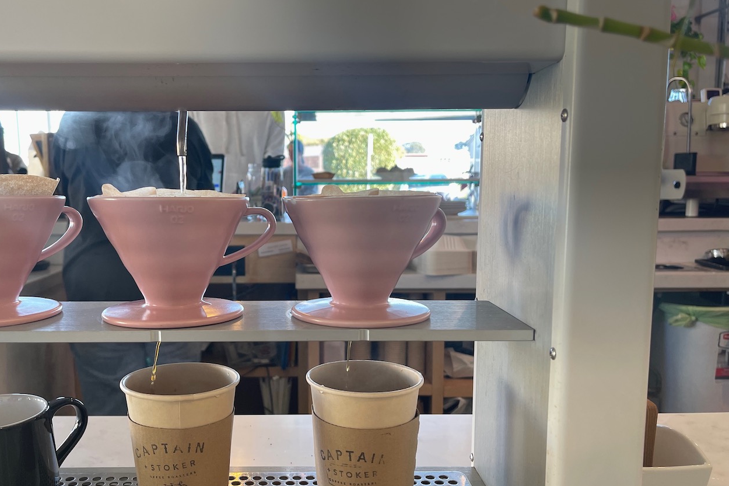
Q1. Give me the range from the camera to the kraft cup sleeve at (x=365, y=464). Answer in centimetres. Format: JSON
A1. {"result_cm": 58.6}

